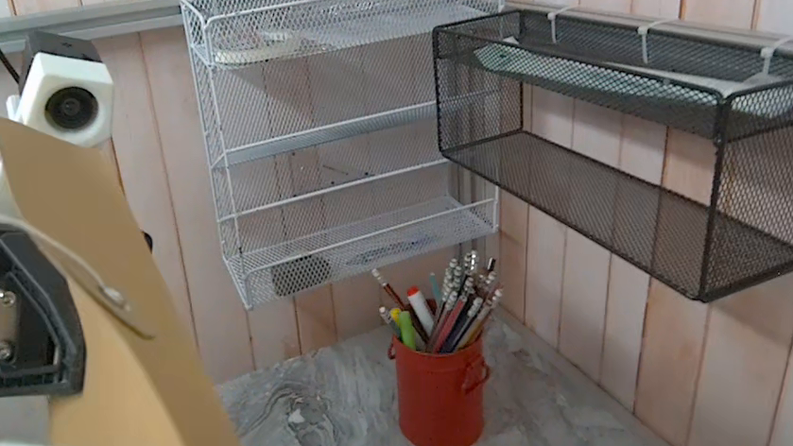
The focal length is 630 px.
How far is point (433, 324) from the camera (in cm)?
67.2
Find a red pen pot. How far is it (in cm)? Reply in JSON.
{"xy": [437, 381], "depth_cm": 63.4}
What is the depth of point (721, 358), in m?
0.59
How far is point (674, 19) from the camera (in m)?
0.57
